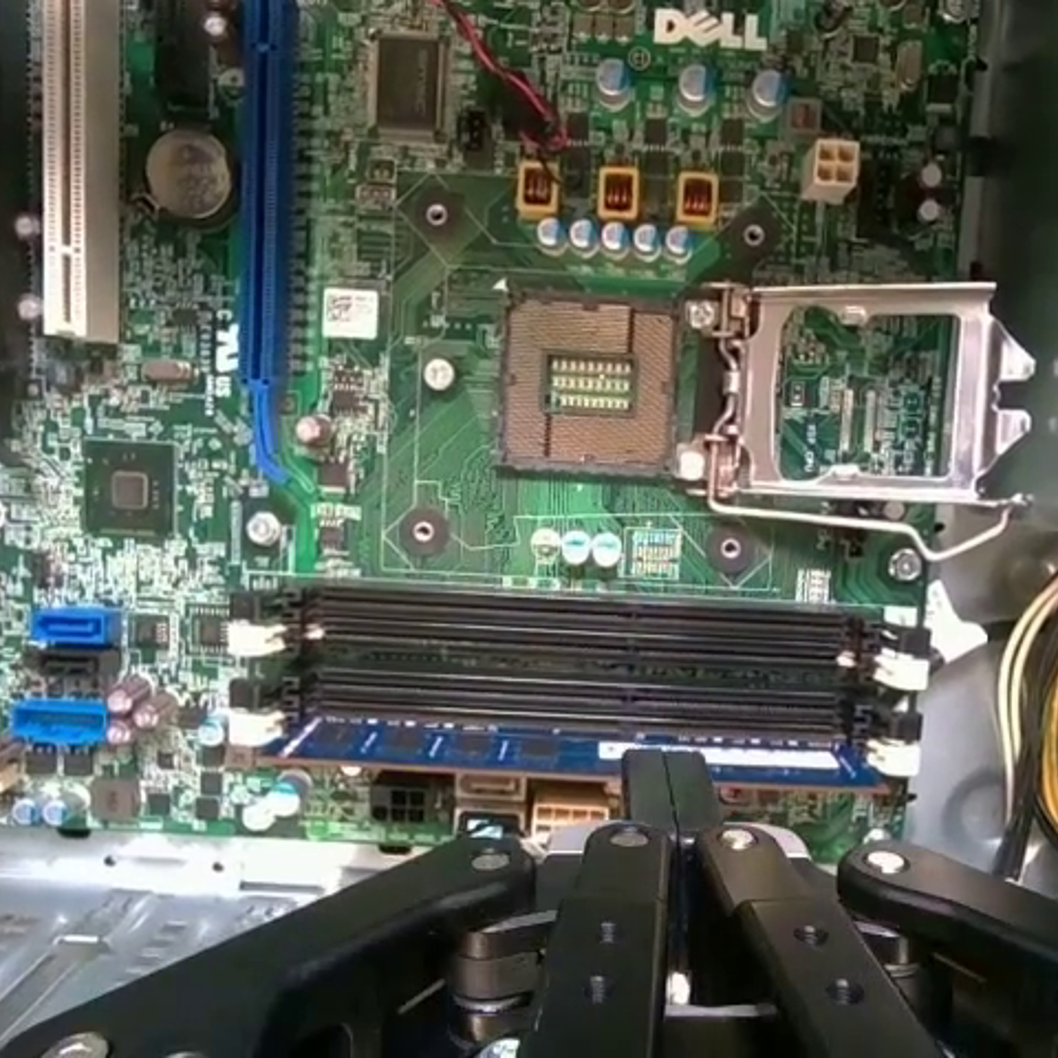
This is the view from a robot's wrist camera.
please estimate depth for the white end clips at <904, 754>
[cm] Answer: 20.2 centimetres
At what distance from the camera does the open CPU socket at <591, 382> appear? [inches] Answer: 8.2 inches
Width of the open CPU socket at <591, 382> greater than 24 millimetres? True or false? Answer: true
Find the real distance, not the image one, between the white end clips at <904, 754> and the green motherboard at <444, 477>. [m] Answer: 0.127 metres
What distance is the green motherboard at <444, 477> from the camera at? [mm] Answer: 211 millimetres
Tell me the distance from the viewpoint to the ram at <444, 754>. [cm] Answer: 18.8 centimetres
